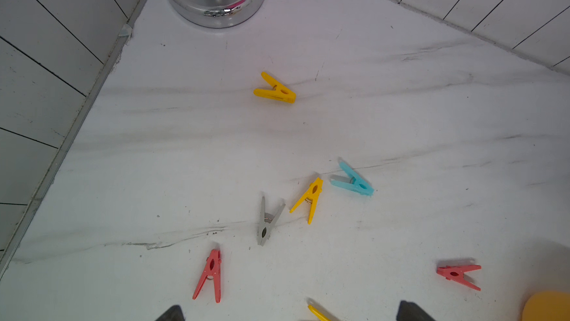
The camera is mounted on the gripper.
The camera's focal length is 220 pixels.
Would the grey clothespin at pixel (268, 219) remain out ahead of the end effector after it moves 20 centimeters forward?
No
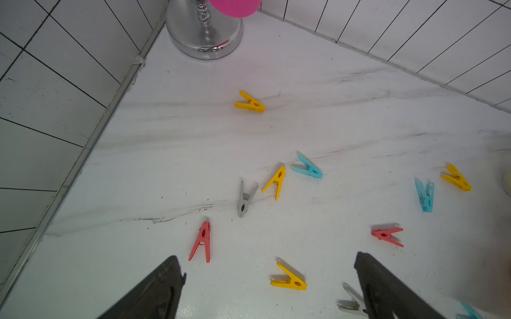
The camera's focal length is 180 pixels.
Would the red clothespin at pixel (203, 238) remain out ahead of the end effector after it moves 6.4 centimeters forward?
Yes
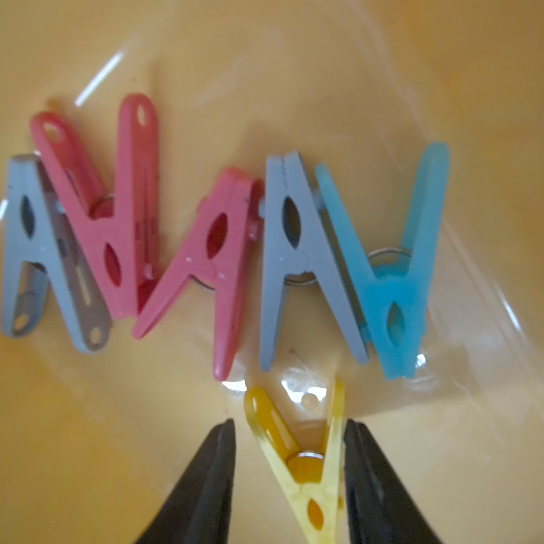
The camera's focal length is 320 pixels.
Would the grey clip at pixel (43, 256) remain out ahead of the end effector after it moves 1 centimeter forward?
Yes
